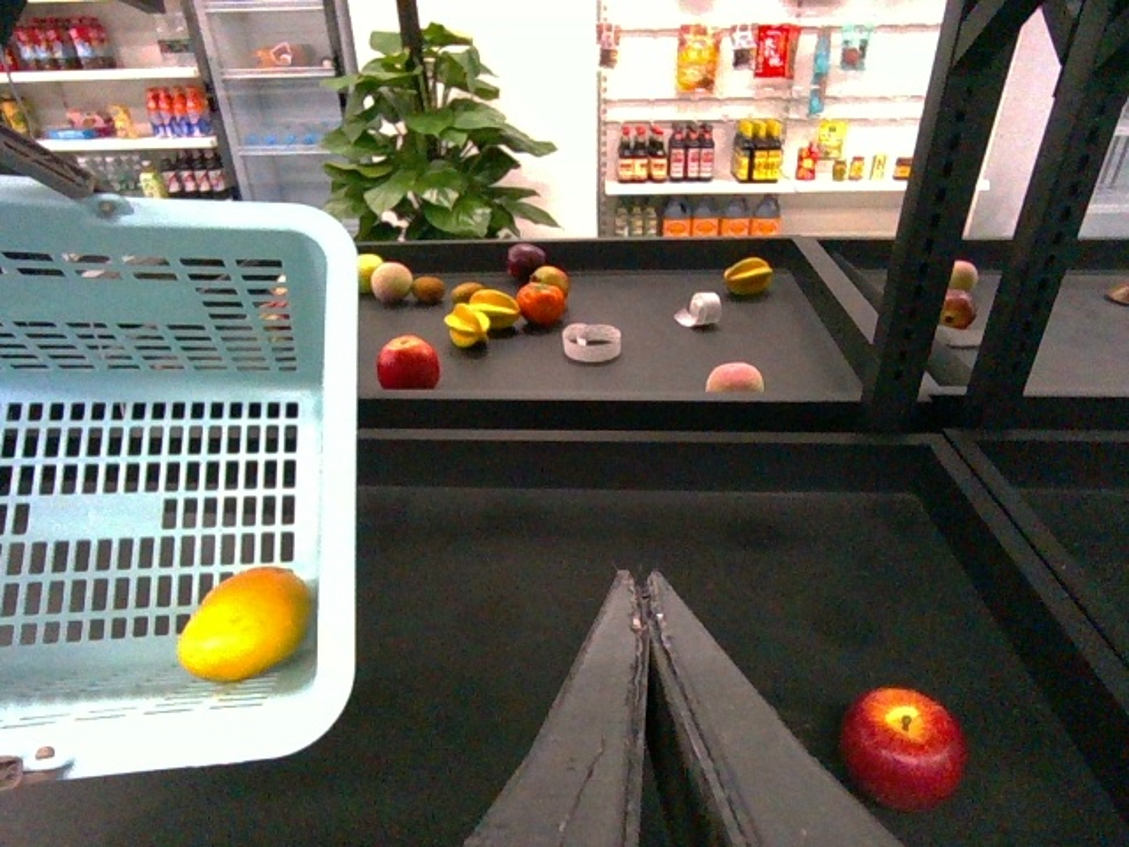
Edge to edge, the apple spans 83 millimeters.
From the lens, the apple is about 481 millimeters away.
